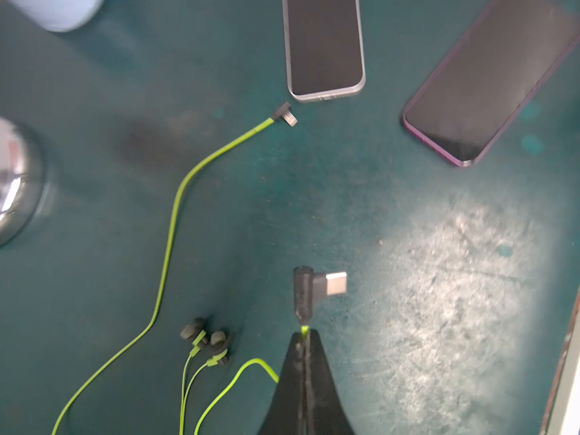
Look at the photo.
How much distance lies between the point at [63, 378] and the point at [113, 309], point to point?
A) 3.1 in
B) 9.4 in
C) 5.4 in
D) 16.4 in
A)

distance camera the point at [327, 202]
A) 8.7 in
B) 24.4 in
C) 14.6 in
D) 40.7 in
A)

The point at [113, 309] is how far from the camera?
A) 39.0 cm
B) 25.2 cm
B)

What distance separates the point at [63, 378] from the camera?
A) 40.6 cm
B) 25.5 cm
B)

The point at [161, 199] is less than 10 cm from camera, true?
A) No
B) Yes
A)

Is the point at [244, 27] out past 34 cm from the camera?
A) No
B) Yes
A)

